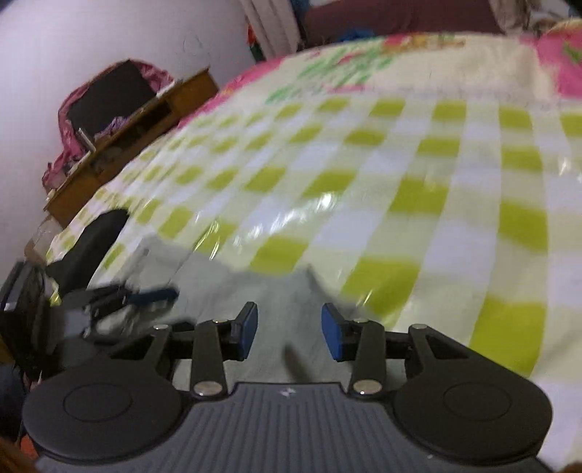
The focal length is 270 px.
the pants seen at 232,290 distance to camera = 25.5 centimetres
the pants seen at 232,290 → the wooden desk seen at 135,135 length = 158.2 centimetres
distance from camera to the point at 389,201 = 25.6 centimetres
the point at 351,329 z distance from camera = 9.4 centimetres
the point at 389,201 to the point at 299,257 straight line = 10.5 centimetres
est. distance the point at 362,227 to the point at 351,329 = 16.7 centimetres
